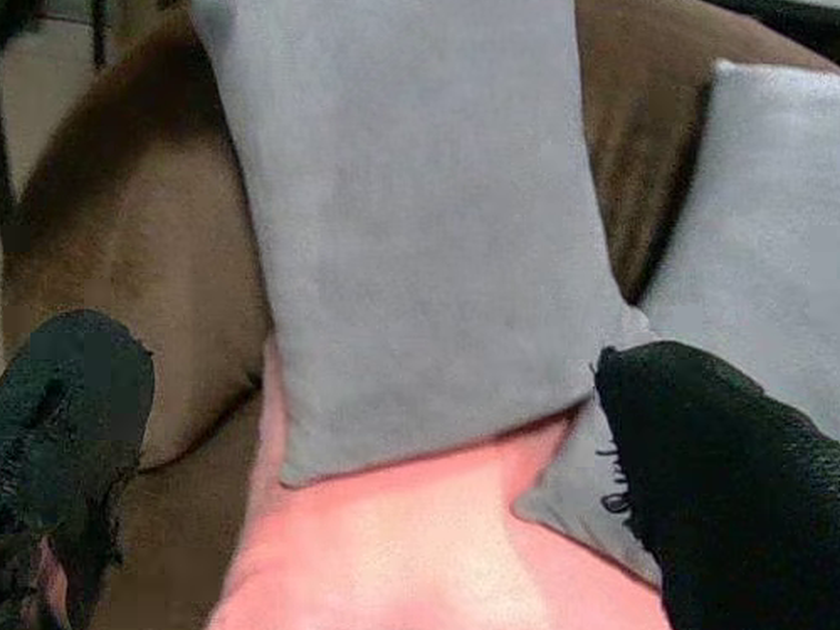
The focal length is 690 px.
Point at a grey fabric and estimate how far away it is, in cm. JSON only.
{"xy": [390, 41], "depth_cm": 42.0}
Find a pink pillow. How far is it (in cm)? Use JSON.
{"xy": [399, 565], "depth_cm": 42.5}
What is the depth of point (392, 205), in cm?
44.7
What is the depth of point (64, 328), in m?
0.090
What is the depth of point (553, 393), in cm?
47.7
